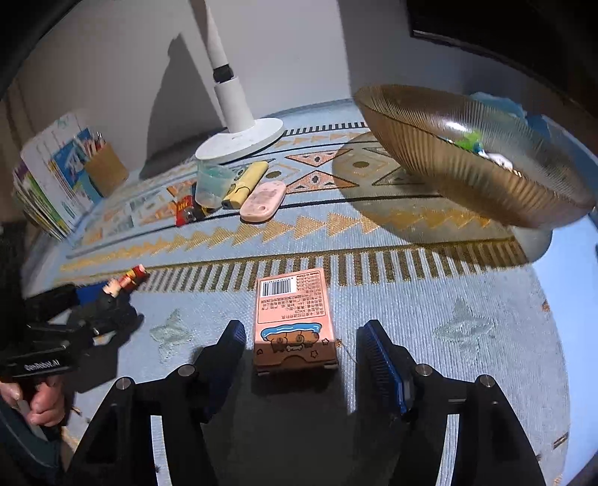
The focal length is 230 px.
[request] Give a pixel on a yellow marker, and its distance along the optical axis in centimeters.
[reply] (246, 179), 23.4 cm
[request] How far is the surface at (138, 308) from where the picture was taken?
[reply] I'd say 16.7 cm.
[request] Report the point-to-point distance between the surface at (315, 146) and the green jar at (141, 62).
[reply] I can't tell, because I don't see any green jar.
[request] In this photo, does the surface at (425, 191) lie less than 10 cm from the point the shot was taken from? Reply YES or NO.
[reply] NO
